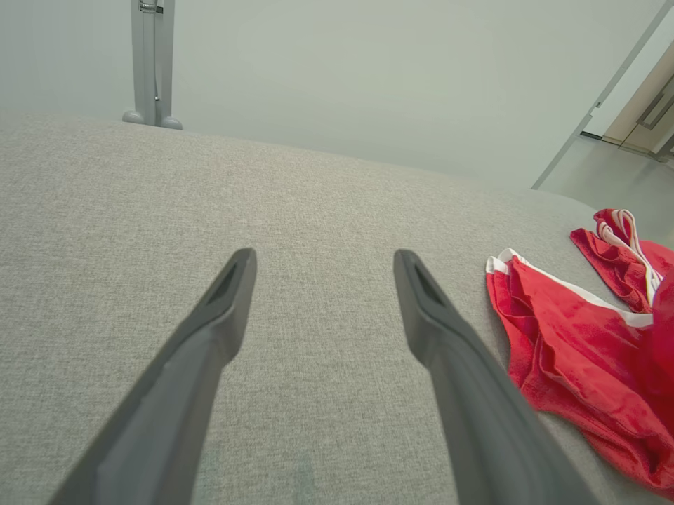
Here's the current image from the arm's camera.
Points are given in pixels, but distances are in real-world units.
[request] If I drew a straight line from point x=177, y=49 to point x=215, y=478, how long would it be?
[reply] 641 mm.
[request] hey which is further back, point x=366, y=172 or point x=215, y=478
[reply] Point x=366, y=172.
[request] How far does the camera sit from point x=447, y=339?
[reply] 75 mm.
